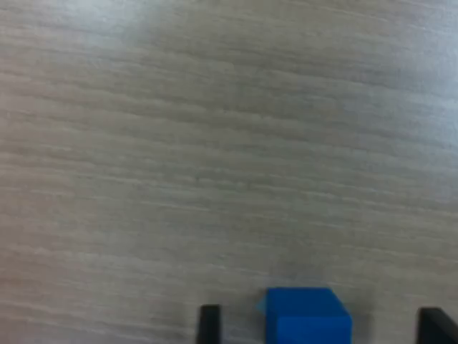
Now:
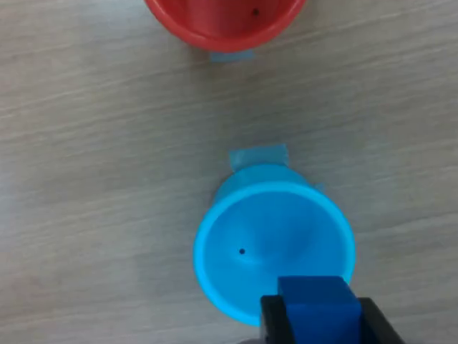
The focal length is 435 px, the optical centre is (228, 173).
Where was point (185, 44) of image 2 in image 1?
out of view
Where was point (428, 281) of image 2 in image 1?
out of view
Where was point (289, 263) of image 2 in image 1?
out of view
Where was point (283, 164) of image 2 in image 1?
out of view
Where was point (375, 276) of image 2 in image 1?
out of view
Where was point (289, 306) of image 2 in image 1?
moved
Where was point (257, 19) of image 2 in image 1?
out of view
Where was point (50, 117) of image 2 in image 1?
out of view
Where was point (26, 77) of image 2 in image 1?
out of view
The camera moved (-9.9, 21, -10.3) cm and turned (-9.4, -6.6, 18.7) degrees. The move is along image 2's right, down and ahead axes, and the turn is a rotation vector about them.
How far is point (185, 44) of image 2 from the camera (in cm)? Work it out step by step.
Match in image 1: out of view, so can't triangulate
Depth ≈ 30.8 cm
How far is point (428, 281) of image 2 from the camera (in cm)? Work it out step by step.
Match in image 1: out of view, so can't triangulate
Depth ≈ 35.7 cm
